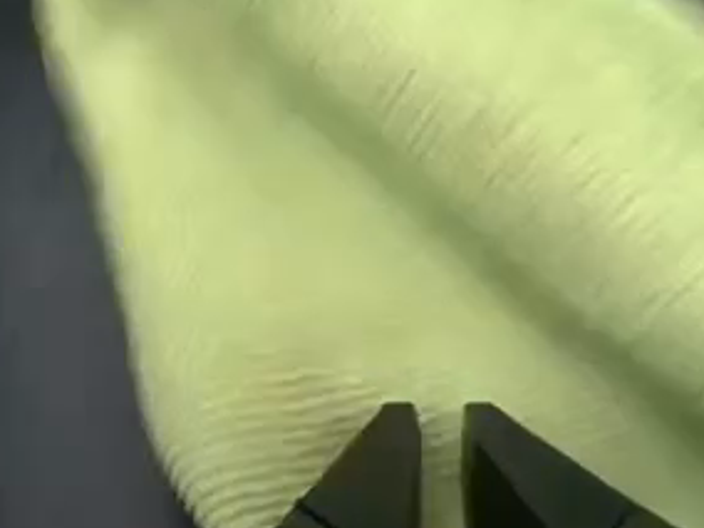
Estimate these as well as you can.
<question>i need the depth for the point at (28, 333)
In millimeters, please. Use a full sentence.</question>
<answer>In camera coordinates, the point at (28, 333) has a depth of 121 mm.</answer>
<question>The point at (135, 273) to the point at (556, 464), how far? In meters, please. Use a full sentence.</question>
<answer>distance from the point at (135, 273) to the point at (556, 464) is roughly 0.065 m</answer>
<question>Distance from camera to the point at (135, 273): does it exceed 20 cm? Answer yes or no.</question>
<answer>No.</answer>
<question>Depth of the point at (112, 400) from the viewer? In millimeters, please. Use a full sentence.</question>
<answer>From the viewpoint of this photo, the point at (112, 400) is 117 mm away.</answer>
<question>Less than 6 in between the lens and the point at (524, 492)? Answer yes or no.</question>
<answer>Yes.</answer>
